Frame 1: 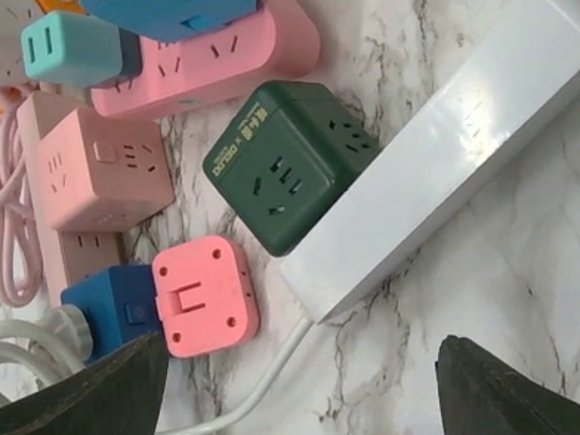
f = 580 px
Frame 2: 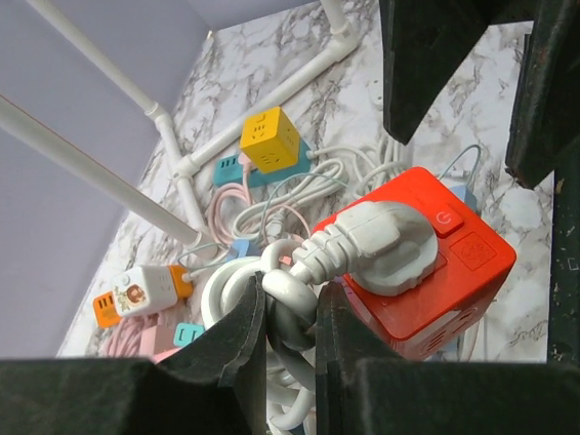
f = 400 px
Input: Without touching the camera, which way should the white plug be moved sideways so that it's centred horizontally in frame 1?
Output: left
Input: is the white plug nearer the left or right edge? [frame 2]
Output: right
